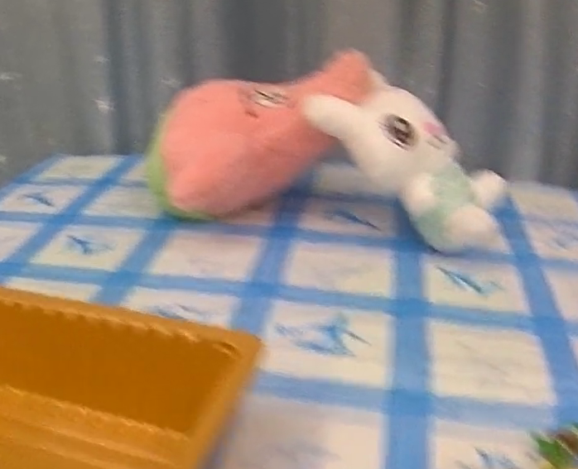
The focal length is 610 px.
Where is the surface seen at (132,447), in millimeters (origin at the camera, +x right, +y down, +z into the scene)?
(-91, 124, 338)

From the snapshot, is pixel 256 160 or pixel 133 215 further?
pixel 133 215

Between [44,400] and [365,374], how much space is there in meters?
0.215

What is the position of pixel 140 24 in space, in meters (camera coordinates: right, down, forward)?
(-0.188, -0.292, 0.794)

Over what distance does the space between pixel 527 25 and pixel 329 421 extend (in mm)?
553

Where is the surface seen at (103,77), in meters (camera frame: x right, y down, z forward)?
(-0.247, -0.226, 0.817)

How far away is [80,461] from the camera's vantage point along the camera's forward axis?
324mm

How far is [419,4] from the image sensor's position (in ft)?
2.351

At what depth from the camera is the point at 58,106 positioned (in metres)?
0.851

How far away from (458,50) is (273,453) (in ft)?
1.950

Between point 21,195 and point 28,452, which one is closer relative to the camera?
point 28,452

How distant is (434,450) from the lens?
0.345 metres

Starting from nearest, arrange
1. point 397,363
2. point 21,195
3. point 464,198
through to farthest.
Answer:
1. point 397,363
2. point 464,198
3. point 21,195

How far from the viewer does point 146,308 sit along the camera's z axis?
471 millimetres

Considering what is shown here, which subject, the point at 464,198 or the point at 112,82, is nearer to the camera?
the point at 464,198

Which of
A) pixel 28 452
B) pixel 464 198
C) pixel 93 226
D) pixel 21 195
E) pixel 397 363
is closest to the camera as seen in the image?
pixel 28 452

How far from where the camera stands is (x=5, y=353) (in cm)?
37.2

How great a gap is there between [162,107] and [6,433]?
58.1 cm

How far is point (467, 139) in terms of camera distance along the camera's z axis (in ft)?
2.594

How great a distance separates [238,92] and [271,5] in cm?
29.4

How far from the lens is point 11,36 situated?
81.0cm

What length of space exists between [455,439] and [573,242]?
34.5 cm

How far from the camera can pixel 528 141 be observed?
0.747 meters
